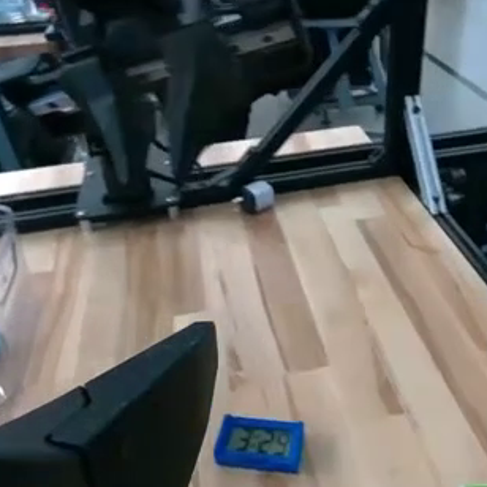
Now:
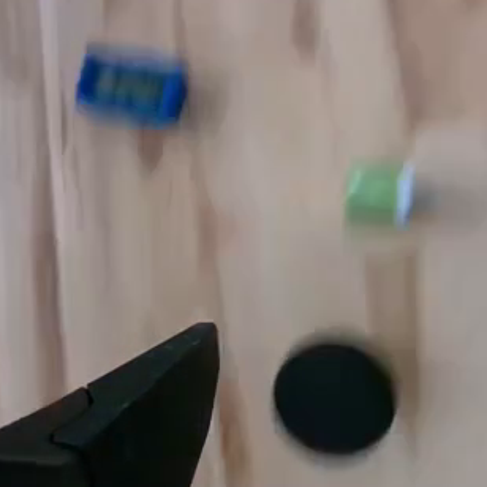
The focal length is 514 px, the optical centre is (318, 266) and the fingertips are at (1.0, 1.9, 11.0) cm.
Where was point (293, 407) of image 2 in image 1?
out of view
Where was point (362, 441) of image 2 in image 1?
out of view
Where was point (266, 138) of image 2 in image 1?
[375, 477]
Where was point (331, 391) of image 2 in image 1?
out of view
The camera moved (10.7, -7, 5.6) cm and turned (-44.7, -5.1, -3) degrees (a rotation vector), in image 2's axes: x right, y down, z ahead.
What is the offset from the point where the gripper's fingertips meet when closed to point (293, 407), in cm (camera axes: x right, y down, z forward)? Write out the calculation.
Same point in image 1: out of view, so can't triangulate
Depth ~ 19.0 cm
Right of the camera = (x - centre x) * depth / focal length = (293 - 318) * 19.0 / 514 = -0.9 cm
Down from the camera = (y - centre y) * depth / focal length = (407 - 266) * 19.0 / 514 = 5.2 cm
From the fingertips = (right, down, depth) - fingertips = (-0.9, 5.2, 19.0) - (1.0, 1.9, 11.0) = (-1.9, 3.3, 8.0) cm
Would closing now pinch that exact spot? no
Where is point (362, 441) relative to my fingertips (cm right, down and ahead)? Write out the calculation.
Same point in image 1: out of view, so can't triangulate
Depth ~ 18.5 cm
Right of the camera = (x - centre x) * depth / focal length = (362 - 318) * 18.5 / 514 = 1.6 cm
Down from the camera = (y - centre y) * depth / focal length = (441 - 266) * 18.5 / 514 = 6.3 cm
From the fingertips = (right, down, depth) - fingertips = (1.6, 6.3, 18.5) - (1.0, 1.9, 11.0) = (0.6, 4.4, 7.5) cm
Would closing now pinch that exact spot? no
